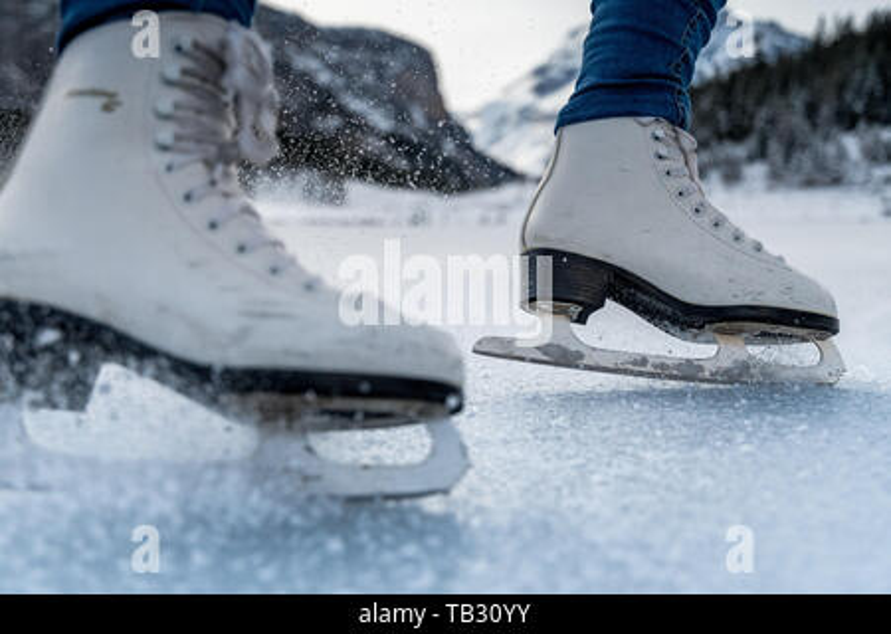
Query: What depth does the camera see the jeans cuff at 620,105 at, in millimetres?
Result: I'd say 1116 millimetres.
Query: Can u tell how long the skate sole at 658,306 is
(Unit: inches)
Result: Around 10.1 inches, longest side.
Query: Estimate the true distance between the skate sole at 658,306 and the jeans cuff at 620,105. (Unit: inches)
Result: I'd say 6.6 inches.
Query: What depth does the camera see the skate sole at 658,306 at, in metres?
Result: Somewhere near 1.133 metres.
